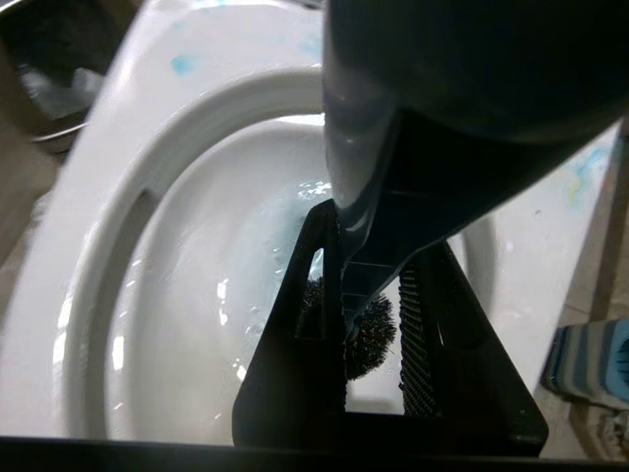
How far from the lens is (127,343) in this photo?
1.152 feet

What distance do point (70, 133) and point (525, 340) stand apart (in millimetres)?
473

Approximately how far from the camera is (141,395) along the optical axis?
0.351 meters

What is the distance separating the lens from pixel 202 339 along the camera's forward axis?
0.417 m

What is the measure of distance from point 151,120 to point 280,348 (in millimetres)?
291

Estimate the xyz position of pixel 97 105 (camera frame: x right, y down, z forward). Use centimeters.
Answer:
(-16.7, -10.0, 32.5)

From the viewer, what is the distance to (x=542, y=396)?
67.0 centimetres

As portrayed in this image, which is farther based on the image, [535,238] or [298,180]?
[298,180]

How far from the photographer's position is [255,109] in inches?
14.59

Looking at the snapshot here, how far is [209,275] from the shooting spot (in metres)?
0.429

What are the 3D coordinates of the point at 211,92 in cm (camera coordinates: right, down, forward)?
(-8.1, -11.3, 33.2)

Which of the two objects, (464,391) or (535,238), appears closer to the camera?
(464,391)

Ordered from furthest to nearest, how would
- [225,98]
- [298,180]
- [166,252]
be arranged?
[298,180] > [166,252] > [225,98]

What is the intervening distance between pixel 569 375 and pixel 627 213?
1.009ft

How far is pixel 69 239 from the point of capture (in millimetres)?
297

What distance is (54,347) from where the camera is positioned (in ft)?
0.915

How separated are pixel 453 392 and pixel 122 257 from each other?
32.1 centimetres
